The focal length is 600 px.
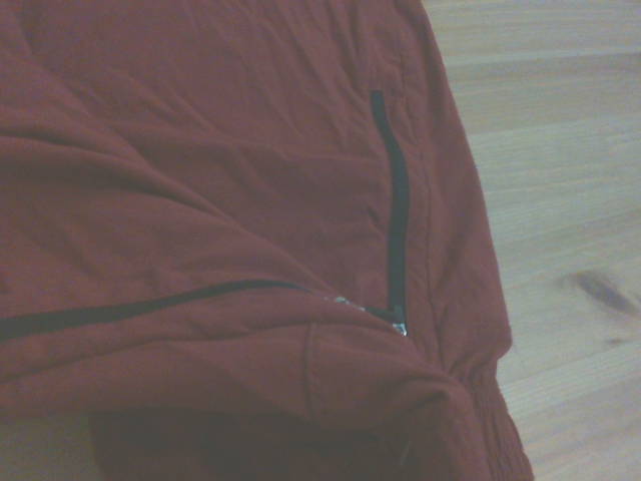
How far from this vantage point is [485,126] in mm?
374

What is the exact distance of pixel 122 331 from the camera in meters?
0.245

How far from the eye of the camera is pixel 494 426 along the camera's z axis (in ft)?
0.997

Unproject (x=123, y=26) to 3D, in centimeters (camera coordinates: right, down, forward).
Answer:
(-9.9, -11.3, 31.1)

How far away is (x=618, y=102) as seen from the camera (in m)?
0.421

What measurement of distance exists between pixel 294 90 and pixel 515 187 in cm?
14.5

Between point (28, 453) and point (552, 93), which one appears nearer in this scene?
point (28, 453)

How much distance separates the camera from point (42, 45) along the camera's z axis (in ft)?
0.977

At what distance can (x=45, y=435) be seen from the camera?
244mm

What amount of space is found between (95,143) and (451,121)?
20.3 centimetres

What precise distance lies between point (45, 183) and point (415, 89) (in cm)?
21.3

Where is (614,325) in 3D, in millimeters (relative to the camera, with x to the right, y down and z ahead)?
(173, 45, 357)

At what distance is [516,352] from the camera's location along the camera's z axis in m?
0.330

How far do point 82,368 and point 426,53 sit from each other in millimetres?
268

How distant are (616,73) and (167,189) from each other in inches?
13.04

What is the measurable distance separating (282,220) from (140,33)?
4.76 inches

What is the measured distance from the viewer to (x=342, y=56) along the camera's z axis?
353 millimetres

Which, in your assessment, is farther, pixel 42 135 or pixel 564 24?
pixel 564 24

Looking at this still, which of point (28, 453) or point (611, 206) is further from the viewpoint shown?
point (611, 206)

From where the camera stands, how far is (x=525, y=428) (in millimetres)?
317

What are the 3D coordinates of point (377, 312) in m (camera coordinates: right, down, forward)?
(0.030, 0.033, 0.307)
